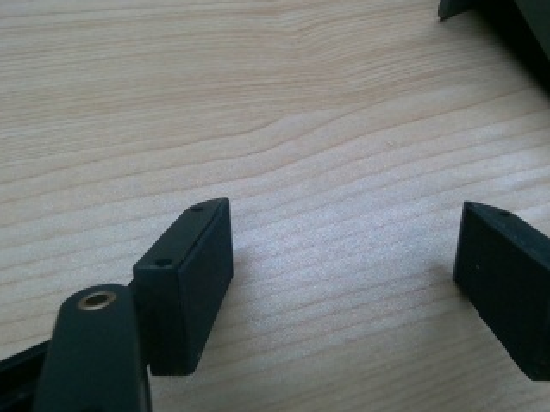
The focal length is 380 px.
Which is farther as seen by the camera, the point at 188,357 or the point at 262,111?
the point at 262,111

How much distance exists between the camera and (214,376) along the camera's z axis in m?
0.10

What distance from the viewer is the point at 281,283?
108 millimetres

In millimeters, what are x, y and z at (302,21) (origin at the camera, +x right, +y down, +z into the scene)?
(12, -81, 162)

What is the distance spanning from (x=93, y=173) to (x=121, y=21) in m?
0.08

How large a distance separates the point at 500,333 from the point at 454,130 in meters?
0.08

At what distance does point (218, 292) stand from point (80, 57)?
0.12 m

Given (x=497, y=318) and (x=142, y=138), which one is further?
(x=142, y=138)

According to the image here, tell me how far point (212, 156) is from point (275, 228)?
0.115ft

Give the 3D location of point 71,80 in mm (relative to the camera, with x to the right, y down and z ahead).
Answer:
(-78, -49, 151)

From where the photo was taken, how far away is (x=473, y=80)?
140 millimetres

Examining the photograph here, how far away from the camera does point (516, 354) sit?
6.8 cm

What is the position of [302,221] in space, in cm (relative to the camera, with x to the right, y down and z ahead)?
(0.9, 0.5, 11.7)

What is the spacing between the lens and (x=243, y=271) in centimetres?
11.1

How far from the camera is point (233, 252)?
0.11 meters

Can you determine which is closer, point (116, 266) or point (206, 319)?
point (206, 319)

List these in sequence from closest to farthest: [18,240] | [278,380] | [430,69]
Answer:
[278,380], [18,240], [430,69]

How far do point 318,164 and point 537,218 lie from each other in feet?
0.24

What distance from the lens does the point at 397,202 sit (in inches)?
4.64

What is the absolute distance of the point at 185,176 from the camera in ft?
0.42

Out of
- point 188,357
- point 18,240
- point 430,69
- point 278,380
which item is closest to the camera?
point 188,357

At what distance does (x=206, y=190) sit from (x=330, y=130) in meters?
0.05

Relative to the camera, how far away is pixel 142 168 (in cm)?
13.0
